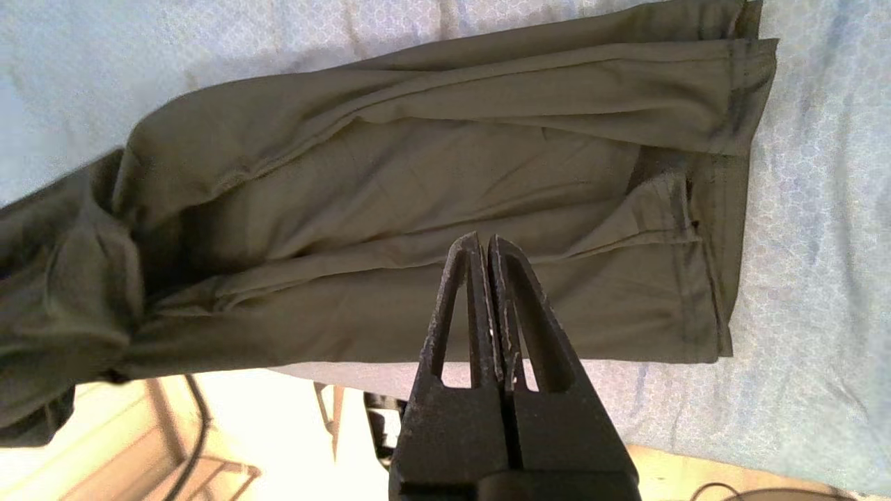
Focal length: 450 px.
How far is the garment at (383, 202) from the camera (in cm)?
34.4
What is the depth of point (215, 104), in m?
0.323
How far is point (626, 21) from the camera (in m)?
0.242
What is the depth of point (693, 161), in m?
0.259
